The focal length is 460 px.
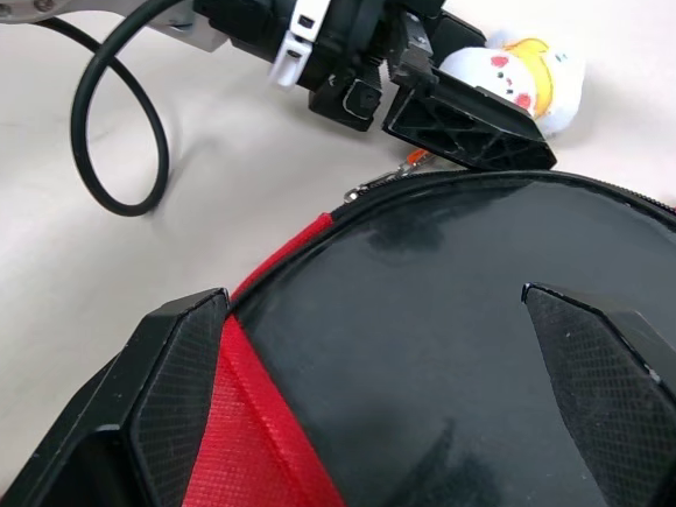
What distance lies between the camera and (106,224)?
0.21 meters

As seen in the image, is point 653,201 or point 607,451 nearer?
point 607,451

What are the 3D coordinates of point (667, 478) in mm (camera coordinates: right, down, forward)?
(45, 31, 62)

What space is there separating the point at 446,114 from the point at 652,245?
0.316 ft

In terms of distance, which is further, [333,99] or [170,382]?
[333,99]

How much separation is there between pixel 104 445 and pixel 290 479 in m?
0.07

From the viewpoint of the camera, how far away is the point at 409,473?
0.439 feet

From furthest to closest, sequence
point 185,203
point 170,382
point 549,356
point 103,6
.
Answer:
point 185,203 > point 103,6 > point 549,356 > point 170,382

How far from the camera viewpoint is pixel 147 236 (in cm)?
20.3

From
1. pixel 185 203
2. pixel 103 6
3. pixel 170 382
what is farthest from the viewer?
pixel 185 203

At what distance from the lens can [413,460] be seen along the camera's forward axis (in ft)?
0.44

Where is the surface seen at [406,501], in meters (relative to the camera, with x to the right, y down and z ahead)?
(0.019, 0.071, 0.130)

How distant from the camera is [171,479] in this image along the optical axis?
0.07 metres

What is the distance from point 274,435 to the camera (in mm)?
120

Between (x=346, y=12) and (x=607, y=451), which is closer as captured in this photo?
(x=607, y=451)

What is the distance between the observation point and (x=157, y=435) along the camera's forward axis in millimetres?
65

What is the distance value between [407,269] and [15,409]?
5.88 inches

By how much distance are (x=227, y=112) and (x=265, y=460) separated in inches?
7.38

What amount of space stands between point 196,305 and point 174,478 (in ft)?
0.10

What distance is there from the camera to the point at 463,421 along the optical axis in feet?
0.46

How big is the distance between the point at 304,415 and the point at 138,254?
107 mm

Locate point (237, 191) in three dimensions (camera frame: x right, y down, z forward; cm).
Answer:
(-4.8, -2.9, 21.6)

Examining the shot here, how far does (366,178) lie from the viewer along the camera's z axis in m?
0.21
